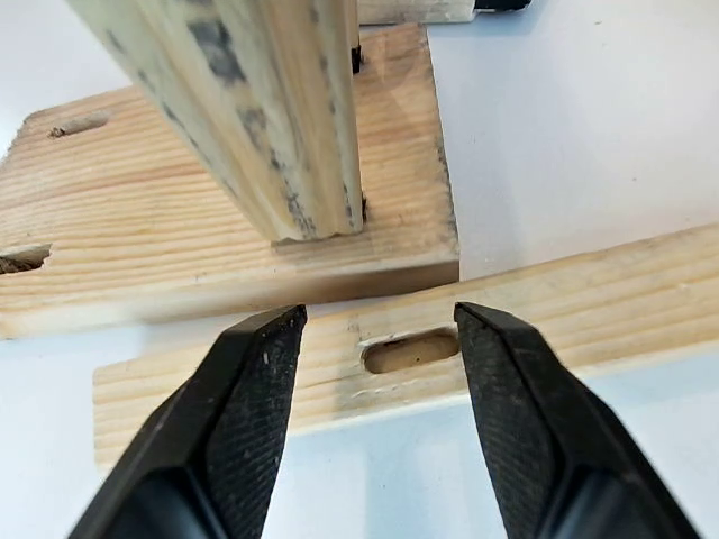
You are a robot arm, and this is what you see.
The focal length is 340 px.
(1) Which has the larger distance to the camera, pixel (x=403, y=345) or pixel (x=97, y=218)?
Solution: pixel (x=97, y=218)
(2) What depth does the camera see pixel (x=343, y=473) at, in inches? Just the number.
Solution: 4.4
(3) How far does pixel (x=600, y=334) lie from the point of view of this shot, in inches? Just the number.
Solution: 4.3
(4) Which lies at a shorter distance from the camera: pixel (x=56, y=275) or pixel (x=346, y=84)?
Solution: pixel (x=346, y=84)
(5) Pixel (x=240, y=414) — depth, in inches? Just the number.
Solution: 2.5
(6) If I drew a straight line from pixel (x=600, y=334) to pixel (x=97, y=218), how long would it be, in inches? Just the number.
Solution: 7.9
